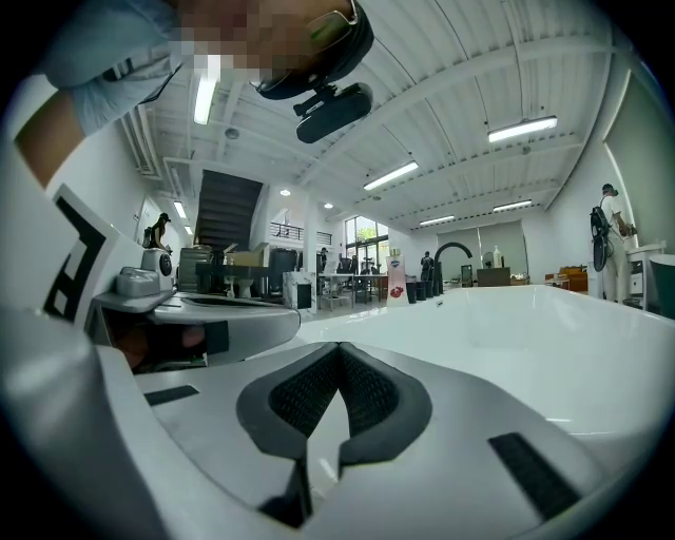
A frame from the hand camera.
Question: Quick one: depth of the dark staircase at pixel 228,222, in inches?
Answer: 137.3

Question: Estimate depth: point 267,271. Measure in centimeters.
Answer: 226.8

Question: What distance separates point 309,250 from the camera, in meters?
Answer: 3.343

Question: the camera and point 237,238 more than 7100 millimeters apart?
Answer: no

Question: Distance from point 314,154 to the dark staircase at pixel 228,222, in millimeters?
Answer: 2684

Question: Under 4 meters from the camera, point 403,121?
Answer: yes

